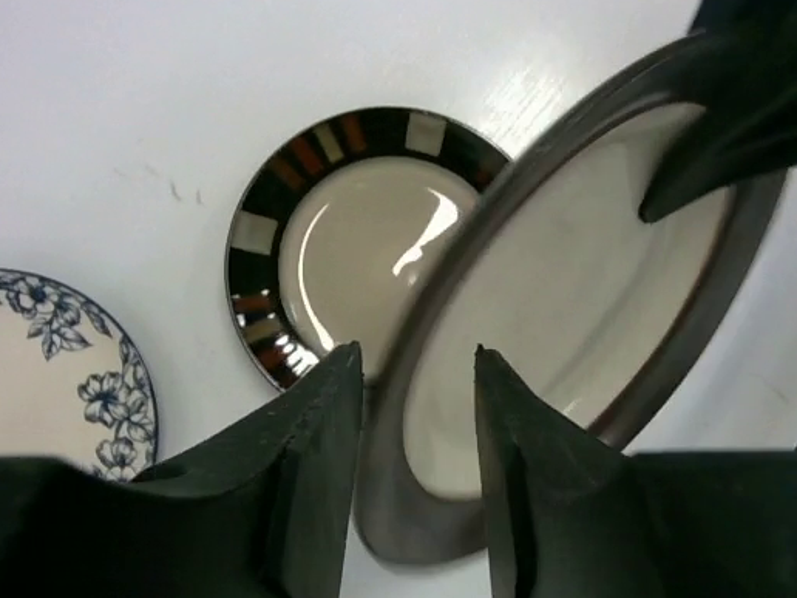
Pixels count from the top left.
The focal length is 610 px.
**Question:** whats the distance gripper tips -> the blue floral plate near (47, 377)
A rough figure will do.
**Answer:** 0.36 meters away.

